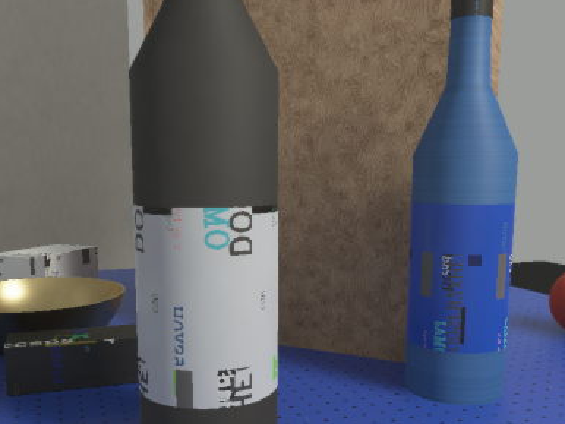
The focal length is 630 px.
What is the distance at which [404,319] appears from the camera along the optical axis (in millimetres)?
565

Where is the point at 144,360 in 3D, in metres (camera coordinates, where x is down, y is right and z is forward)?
(0.089, -0.083, 0.364)

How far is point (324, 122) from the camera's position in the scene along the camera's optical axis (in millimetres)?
587

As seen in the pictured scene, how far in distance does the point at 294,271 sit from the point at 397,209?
0.384ft

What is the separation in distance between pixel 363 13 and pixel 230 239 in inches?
12.02

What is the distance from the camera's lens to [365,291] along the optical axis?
1.900 ft

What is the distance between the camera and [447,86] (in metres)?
0.482

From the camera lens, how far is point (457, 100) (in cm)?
46.9

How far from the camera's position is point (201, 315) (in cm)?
34.3

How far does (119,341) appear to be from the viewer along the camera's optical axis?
19.50 inches

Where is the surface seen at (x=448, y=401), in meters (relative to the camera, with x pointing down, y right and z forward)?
(0.143, 0.125, 0.467)

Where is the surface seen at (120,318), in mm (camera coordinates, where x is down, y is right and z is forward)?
(126, -192, 725)

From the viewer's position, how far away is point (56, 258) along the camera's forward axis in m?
0.783

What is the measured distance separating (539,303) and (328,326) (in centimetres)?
37.0

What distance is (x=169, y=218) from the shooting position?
34.3 centimetres

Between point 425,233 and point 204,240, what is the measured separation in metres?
0.199
